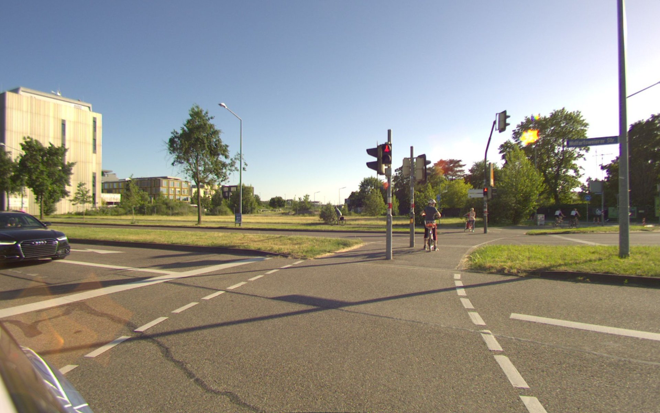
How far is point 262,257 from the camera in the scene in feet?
32.9

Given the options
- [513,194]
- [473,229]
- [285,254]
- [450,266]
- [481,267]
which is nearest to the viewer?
[481,267]

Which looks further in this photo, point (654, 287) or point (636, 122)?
point (636, 122)

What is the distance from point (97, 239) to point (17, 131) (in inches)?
2952

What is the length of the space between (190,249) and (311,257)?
4.59 meters

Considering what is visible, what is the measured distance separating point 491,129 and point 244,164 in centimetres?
2258

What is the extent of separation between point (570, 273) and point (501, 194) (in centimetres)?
2707

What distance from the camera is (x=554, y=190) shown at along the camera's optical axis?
6407cm

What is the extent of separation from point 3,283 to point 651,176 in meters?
63.4

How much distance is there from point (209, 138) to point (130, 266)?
24.6 meters

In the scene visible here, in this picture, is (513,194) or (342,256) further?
(513,194)

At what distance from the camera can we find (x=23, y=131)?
225 feet

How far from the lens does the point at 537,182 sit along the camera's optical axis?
31.8 meters

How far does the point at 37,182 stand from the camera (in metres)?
44.3

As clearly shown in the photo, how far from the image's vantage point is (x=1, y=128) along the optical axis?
66.4 meters

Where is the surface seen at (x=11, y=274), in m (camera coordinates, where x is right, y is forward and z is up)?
(-7.38, 8.07, -1.57)

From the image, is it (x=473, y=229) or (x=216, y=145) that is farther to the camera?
(x=216, y=145)

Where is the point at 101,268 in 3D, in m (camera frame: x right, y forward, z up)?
(-5.61, 8.59, -1.55)

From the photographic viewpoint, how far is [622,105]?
8345mm

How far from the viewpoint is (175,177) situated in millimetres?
34135

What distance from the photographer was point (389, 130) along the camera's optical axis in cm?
942

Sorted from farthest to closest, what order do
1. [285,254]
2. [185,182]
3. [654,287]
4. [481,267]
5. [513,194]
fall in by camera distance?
[185,182], [513,194], [285,254], [481,267], [654,287]

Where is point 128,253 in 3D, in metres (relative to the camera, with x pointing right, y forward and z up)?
(-6.60, 11.51, -1.56)
